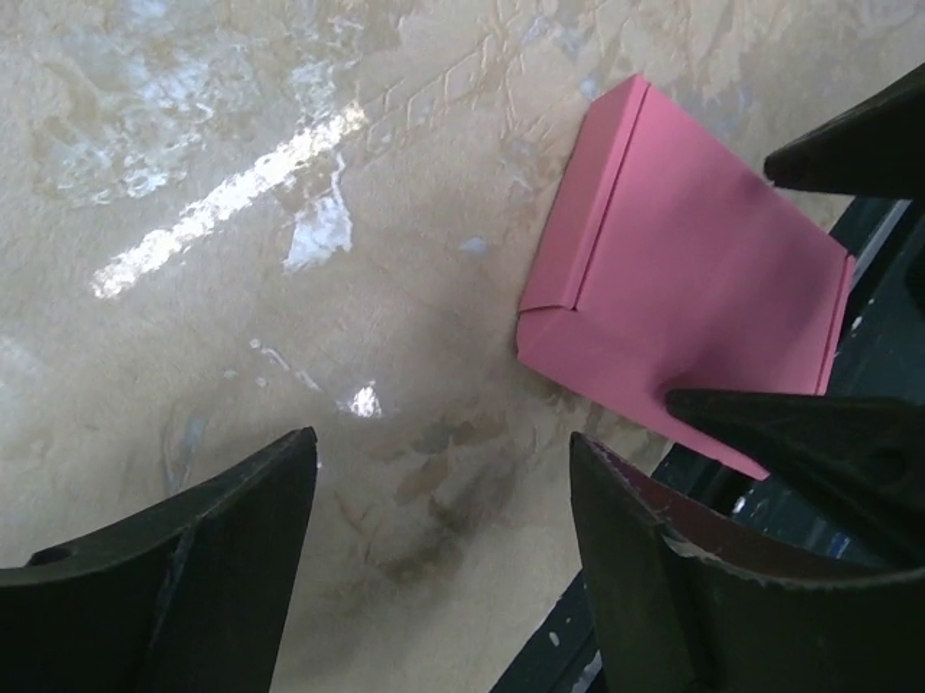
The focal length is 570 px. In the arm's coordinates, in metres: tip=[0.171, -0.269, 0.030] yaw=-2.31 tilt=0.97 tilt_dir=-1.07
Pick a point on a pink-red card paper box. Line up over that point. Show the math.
Pink-red card paper box: at (680, 275)
Going straight down, the gripper lands at: (412, 437)
Gap right in the picture ≈ 0.081 m
Gap up in the picture ≈ 0.051 m
Picture right, in the arm's axes = (cos(yaw), sin(yaw)) = (cos(-2.31), sin(-2.31)) = (-0.674, -0.739)
Picture up, in the arm's axes = (-sin(yaw), cos(yaw)) = (0.739, -0.674)
Move = gap right * picture right + gap up * picture up = 0.081 * (-0.674, -0.739) + 0.051 * (0.739, -0.674) = (-0.017, -0.094) m
Target = tip + move = (0.171, -0.269) + (-0.017, -0.094) = (0.154, -0.363) m
Length of the move = sqrt((-0.017)^2 + (-0.094)^2) = 0.096 m
Lined up to begin with (within 0.02 m)? 0.096 >= 0.02, so no
